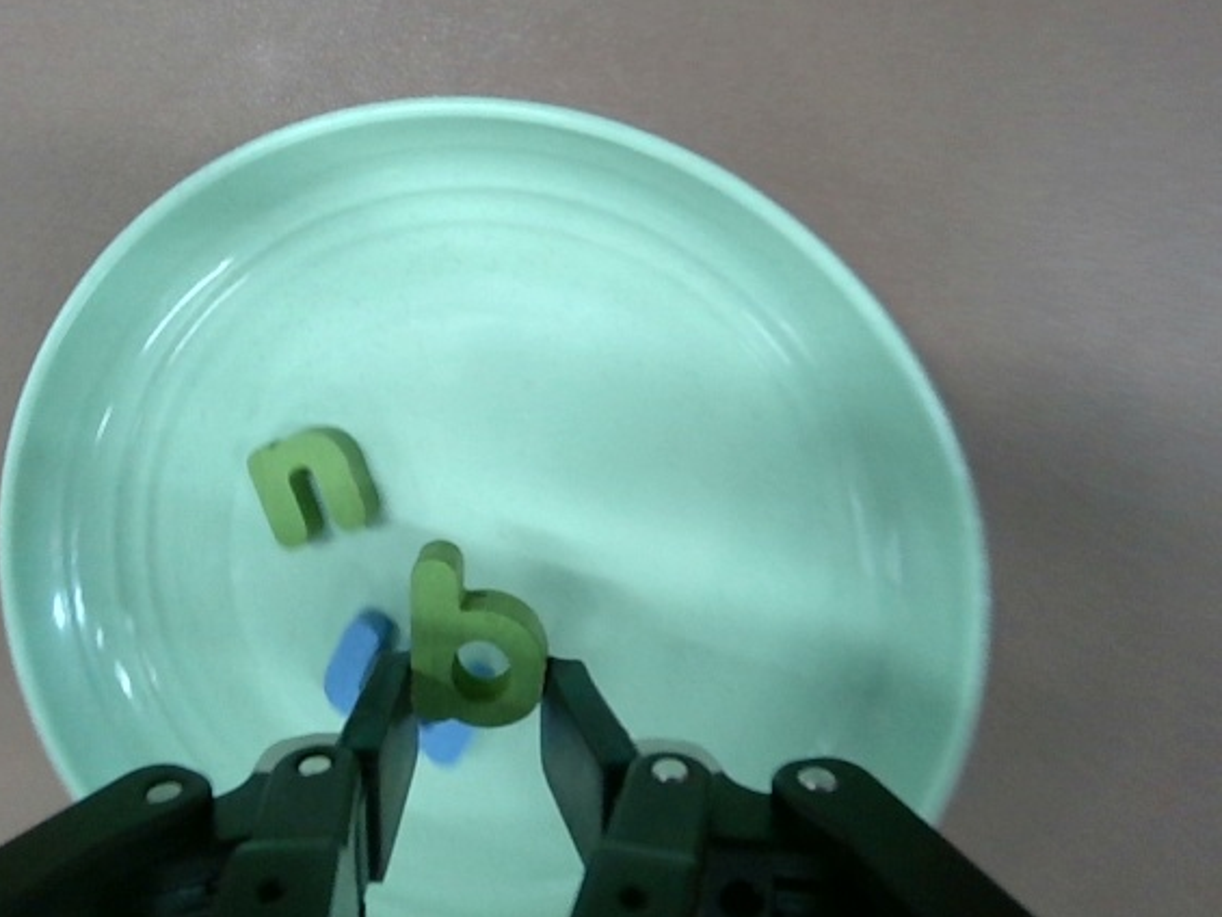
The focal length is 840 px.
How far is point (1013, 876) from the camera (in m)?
0.19
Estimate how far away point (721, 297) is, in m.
0.17
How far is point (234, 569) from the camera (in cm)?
19.6
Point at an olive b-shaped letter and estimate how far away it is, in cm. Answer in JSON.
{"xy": [472, 634], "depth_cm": 14.4}
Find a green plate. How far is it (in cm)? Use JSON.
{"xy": [747, 321], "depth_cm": 16.6}
